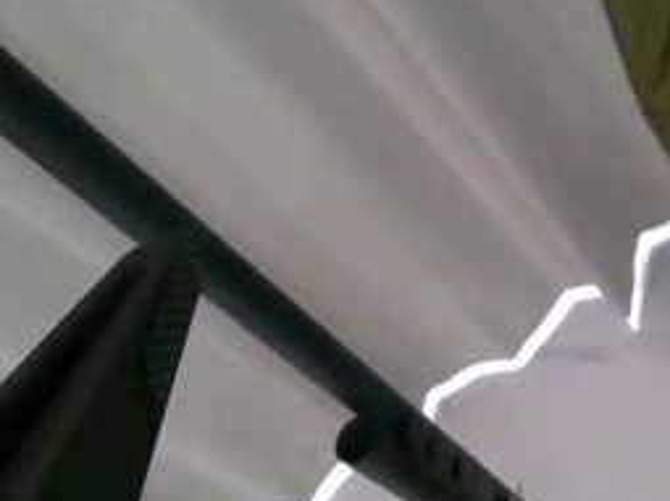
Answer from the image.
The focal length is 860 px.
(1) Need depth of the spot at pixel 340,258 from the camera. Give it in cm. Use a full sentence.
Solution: In camera coordinates, the spot at pixel 340,258 has a depth of 115.0 cm.
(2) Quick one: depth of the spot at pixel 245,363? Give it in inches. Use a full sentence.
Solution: The spot at pixel 245,363 lies at roughly 45.8 in from the camera.
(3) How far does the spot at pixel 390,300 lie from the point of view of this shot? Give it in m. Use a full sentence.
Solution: Looking through the camera, the spot at pixel 390,300 is about 1.213 m away.
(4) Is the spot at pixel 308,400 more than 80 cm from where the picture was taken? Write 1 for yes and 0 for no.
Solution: 1
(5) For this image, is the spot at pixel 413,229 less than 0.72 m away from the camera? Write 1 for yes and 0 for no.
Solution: 0
